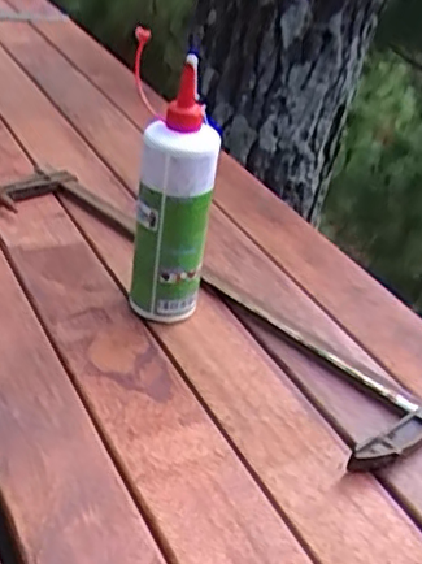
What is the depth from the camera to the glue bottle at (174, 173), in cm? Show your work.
Opposite edges: (195, 53), (154, 320)
Physical size across the view ≈ 24.2 cm
Size in the image = √((195 − 154)² + (320 − 53)²) = 270 px
Focal length ≈ 770 px
Distance = focal length × physical size ÷ size in the image = 770 × 24.2 ÷ 270 = 69.0 cm
